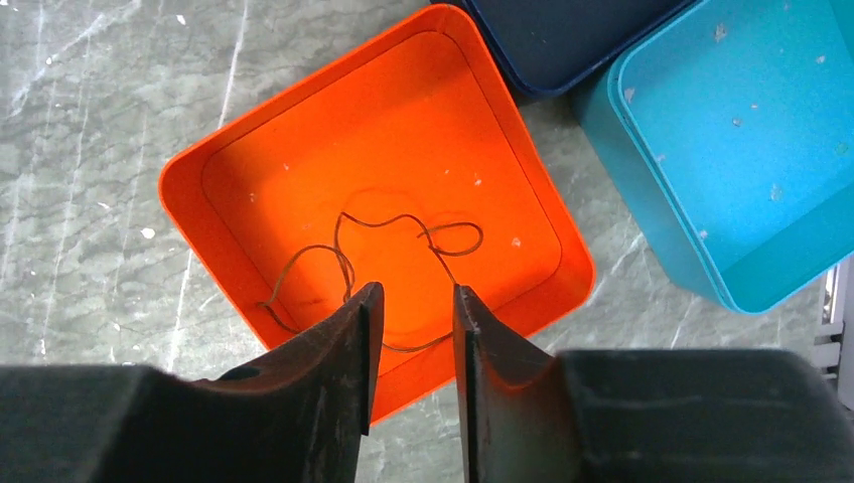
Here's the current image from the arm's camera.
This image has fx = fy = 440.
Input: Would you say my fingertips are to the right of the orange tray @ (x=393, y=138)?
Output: yes
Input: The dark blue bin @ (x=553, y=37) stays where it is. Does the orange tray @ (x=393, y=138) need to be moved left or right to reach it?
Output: right
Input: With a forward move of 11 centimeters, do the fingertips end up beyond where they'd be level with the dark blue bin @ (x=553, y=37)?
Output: no
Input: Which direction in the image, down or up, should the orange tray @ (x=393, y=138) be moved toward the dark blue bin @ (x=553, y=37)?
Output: up
